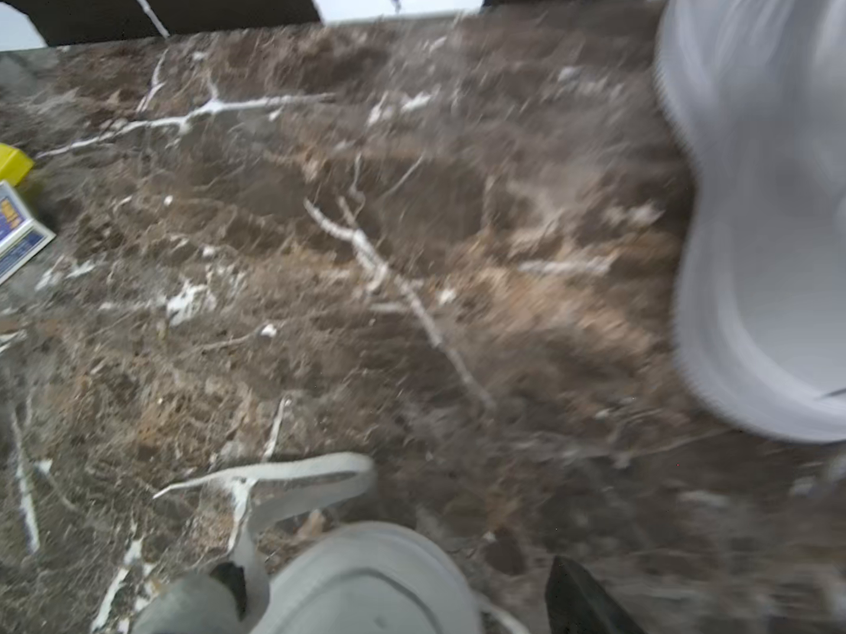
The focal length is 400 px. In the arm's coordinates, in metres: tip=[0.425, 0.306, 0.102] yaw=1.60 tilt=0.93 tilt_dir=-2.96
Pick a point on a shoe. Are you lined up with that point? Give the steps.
Shoe: pixel (812, 83)
Where the gripper would land, going straight down: (432, 572)
Error right in the image ≈ 0.122 m
Error up in the image ≈ 0.117 m
Image right, in the arm's axes = (cos(yaw), sin(yaw)) = (cos(1.60), sin(1.60)) = (-0.029, 1.000)
Image up, in the arm's axes = (-sin(yaw), cos(yaw)) = (-1.000, -0.029)
Move = error right · image right + error up · image up = 0.122 · (-0.029, 1.000) + 0.117 · (-1.000, -0.029) = (-0.121, 0.119) m
Goal = tip + move = (0.425, 0.306) + (-0.121, 0.119) = (0.304, 0.425) m
Length of the move = √((-0.121)² + 0.119²) = 0.170 m
Lined up (within 0.02 m)? 0.170 ≥ 0.02, so no
